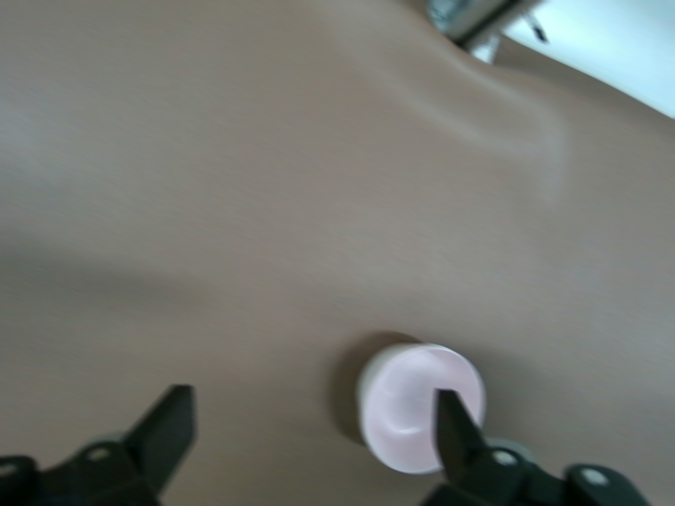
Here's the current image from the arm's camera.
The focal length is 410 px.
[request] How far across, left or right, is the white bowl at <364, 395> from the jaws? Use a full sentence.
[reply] Centering the tool tip on the white bowl at <364, 395> calls for a sideways translation of 0.031 m right.
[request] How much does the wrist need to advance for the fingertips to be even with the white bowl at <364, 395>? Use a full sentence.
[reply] Projected onto the approach axis, the distance from the fingertips to the white bowl at <364, 395> comes to 0.195 m.
